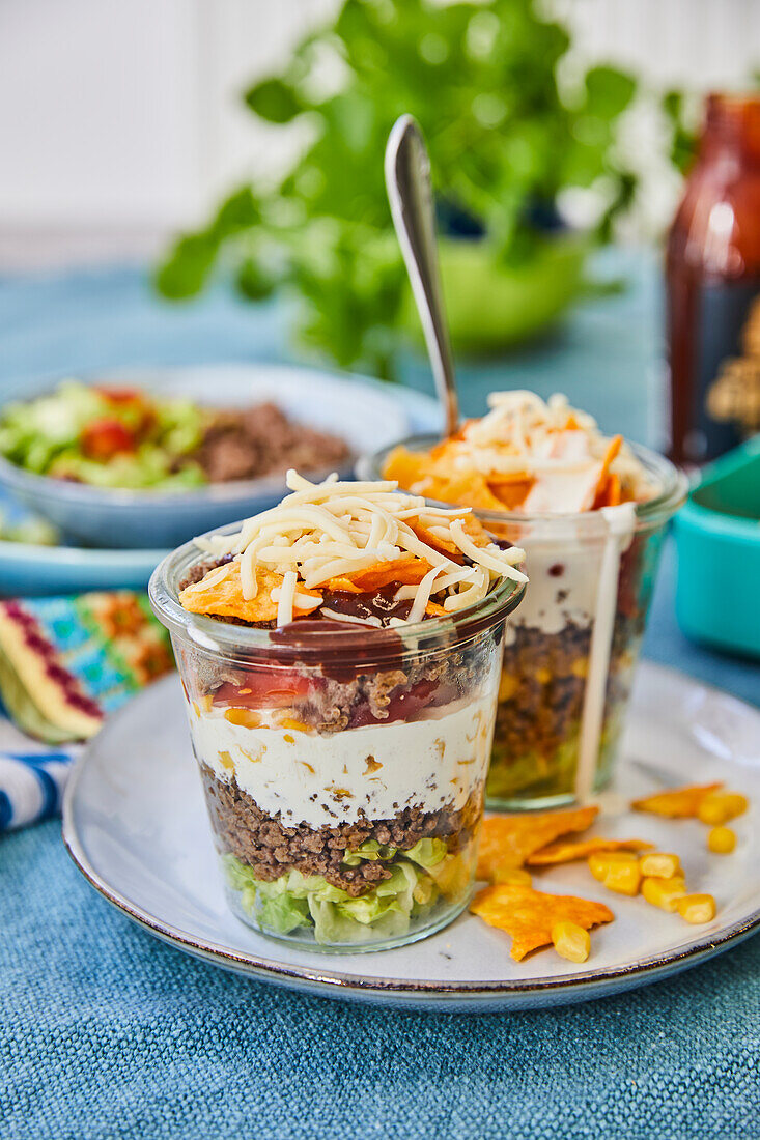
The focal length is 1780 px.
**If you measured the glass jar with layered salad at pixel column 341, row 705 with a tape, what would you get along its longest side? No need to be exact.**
5 inches

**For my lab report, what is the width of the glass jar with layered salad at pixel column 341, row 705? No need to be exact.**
3 inches

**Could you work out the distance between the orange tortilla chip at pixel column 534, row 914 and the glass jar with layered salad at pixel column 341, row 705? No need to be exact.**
3 inches

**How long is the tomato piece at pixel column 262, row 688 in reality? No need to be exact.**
1 inch

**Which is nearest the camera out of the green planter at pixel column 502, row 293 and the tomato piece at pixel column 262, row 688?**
The tomato piece

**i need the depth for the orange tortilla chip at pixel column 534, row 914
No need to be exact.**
19 inches

